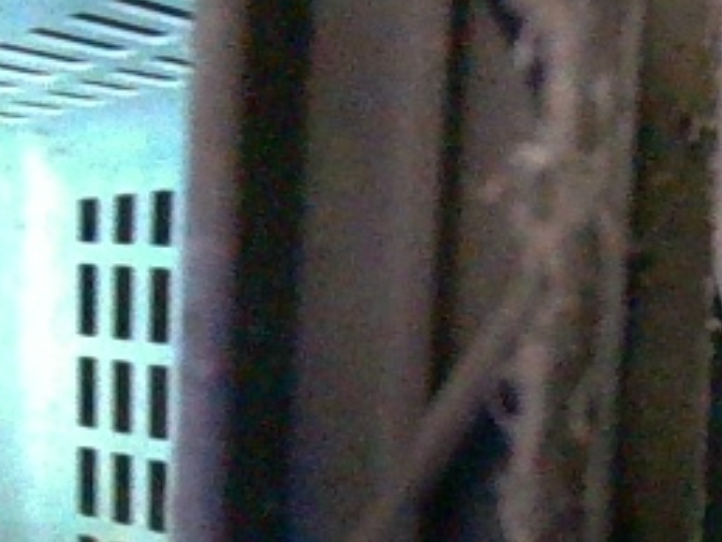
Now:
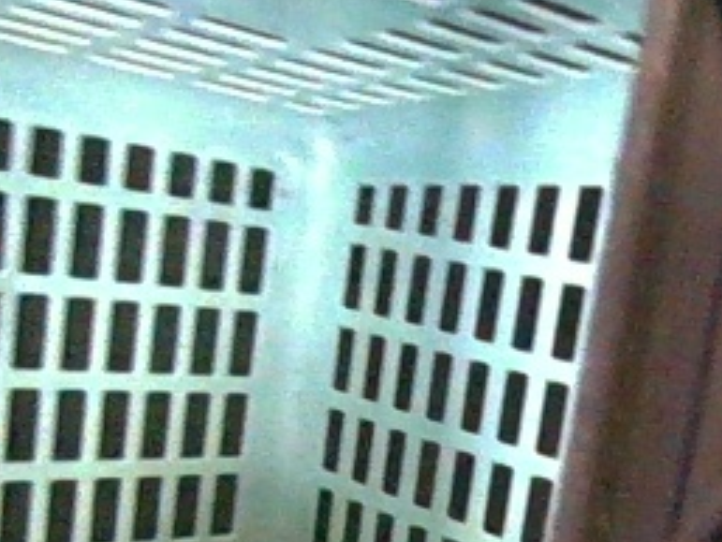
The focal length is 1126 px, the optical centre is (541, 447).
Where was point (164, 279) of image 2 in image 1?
out of view
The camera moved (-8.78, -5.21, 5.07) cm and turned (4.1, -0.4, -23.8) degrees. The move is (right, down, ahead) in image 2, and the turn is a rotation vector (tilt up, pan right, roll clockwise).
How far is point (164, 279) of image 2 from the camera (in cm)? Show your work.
Match in image 1: out of view, so can't triangulate
Depth by eye: about 33.6 cm
